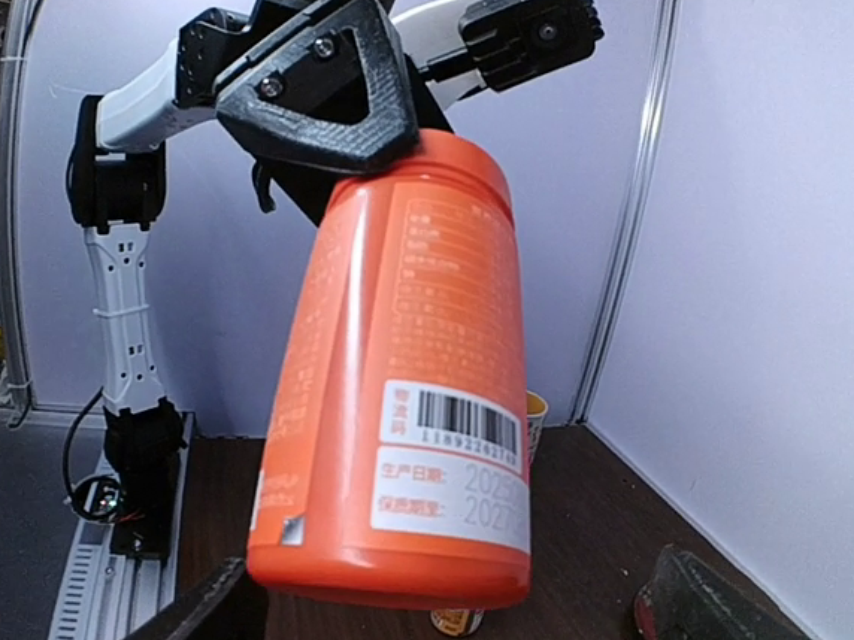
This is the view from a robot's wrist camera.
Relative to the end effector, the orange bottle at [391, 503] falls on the left.
